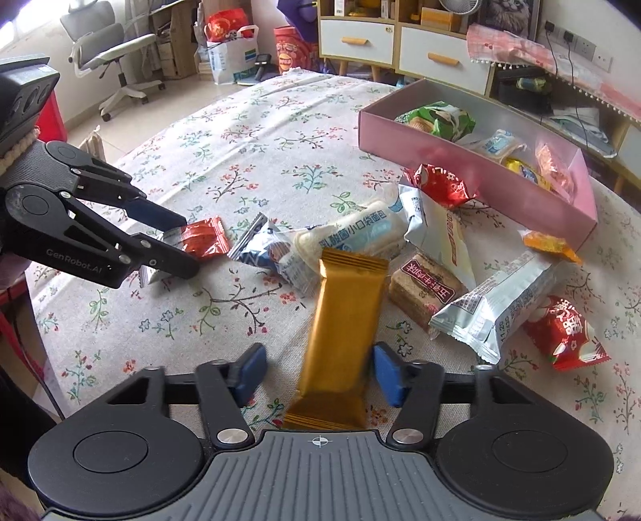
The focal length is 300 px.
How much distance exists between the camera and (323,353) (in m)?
0.125

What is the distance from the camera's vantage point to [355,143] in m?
0.305

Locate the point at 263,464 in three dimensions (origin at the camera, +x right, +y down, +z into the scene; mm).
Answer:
(-11, 36, 48)

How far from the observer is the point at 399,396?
0.280 feet

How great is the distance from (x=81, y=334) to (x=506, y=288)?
28.9cm

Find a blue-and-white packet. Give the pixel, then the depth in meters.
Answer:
[277,257], 0.185 meters

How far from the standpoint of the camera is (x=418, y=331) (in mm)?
174

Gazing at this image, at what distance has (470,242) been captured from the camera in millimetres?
218

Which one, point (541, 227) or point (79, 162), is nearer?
point (79, 162)

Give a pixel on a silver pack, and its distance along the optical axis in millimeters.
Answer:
(501,309), 136 millimeters

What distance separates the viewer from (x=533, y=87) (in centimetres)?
65.0

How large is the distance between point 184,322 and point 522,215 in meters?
0.289

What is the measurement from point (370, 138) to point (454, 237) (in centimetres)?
14.4

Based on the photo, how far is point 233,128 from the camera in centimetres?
34.6

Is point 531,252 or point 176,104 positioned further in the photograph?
point 176,104

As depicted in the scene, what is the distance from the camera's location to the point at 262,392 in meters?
0.150

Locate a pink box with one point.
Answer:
(461,168)

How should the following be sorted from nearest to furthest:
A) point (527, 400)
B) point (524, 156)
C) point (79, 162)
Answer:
point (527, 400) < point (79, 162) < point (524, 156)

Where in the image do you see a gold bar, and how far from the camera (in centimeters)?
(341, 329), 12.8 centimeters

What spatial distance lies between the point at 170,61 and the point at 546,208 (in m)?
2.643

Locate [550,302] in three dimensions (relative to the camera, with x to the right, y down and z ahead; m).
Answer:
(0.154, 0.017, 0.157)

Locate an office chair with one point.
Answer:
(108, 48)

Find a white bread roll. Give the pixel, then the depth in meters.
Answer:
(349, 233), 0.183 meters
